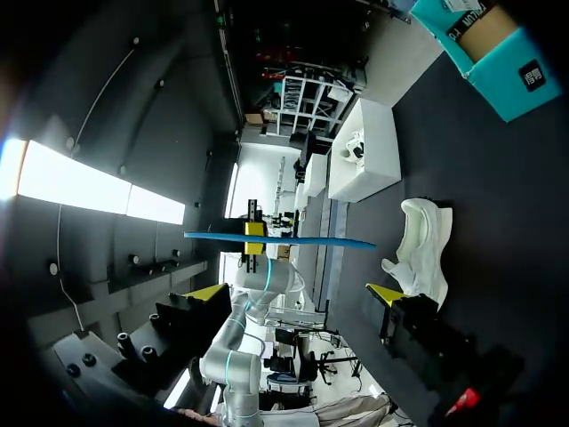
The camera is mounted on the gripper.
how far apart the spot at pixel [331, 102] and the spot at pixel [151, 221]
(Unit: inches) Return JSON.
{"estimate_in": 176.7}
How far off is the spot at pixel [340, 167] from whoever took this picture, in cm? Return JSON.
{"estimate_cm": 88.5}
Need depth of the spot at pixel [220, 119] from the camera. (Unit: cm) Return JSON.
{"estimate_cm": 406.7}
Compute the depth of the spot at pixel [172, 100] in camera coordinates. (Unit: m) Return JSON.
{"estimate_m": 2.307}
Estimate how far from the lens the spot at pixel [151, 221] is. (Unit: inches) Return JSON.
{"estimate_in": 100.2}
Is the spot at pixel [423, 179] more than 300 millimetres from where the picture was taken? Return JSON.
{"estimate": true}
